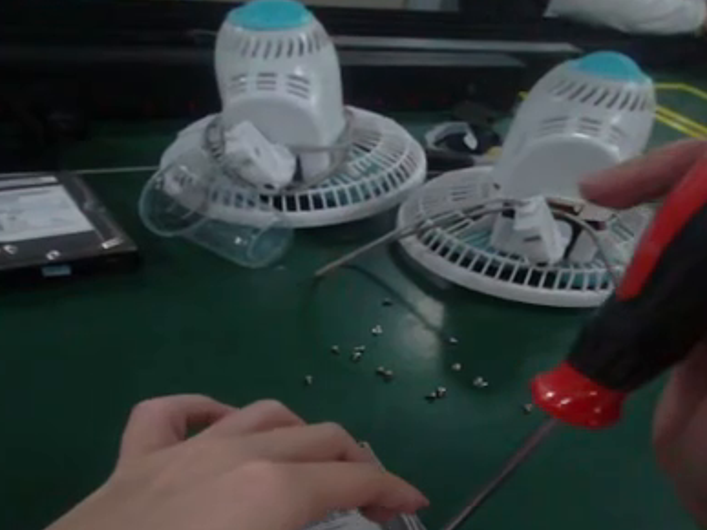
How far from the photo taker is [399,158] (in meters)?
0.515

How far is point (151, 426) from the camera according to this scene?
0.590 ft

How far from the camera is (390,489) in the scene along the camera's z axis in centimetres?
16.7

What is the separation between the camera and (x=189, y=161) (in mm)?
504

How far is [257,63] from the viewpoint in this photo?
1.461ft

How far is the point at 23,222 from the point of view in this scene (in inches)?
16.08

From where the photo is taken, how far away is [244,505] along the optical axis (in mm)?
128

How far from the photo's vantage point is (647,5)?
1.170 meters

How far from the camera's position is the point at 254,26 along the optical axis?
0.457 m
